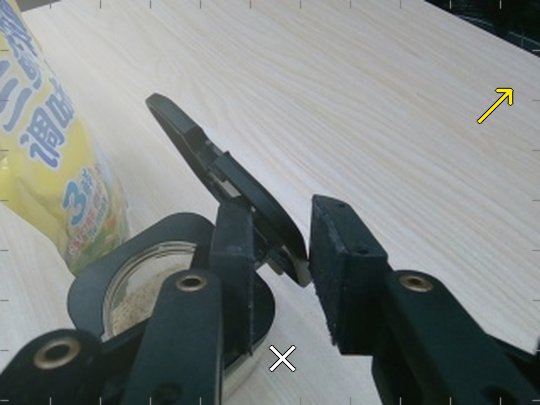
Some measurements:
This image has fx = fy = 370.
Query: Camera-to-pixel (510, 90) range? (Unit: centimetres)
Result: About 39.6 centimeters.
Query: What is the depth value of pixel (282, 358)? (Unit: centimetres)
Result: About 22.4 centimeters.
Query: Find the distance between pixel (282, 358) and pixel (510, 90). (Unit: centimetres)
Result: About 36.7 centimeters.
